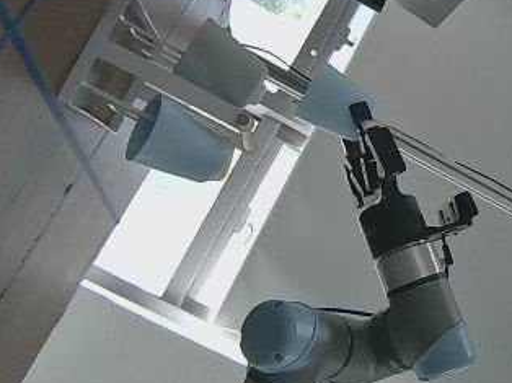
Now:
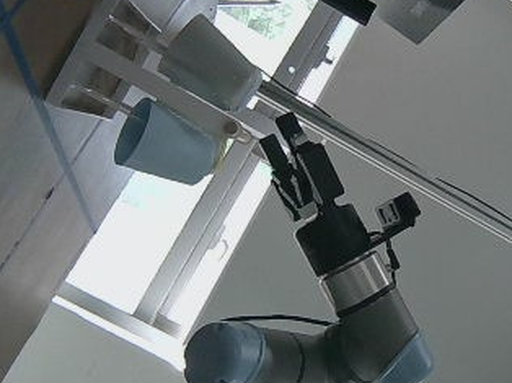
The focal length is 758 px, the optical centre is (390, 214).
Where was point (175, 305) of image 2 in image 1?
[202, 288]
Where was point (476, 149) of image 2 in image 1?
[499, 129]
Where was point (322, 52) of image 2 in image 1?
[343, 34]
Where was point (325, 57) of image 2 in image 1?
[346, 39]
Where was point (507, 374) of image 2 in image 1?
out of view
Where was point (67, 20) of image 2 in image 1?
[75, 21]
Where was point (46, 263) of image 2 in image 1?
[70, 253]
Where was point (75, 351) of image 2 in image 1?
[105, 334]
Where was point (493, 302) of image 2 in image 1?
out of view
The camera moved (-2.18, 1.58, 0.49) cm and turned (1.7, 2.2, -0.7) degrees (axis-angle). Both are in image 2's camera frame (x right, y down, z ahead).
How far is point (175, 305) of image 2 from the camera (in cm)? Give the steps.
Match in image 1: (202, 288)
Lens distortion: small
Without the rotation = (202, 288) rotated by (-1.7, -2.2, 0.7) degrees = (169, 309)
Shift in x = 169 − 175 = -6 px, too small to triangulate
Depth ≈ 268.0 cm
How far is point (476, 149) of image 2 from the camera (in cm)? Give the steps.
Match in image 1: (499, 129)
Lens distortion: small
Without the rotation = (499, 129) rotated by (-1.7, -2.2, 0.7) degrees = (470, 153)
Shift in x = 470 − 476 = -6 px, too small to triangulate
Depth ≈ 289.8 cm
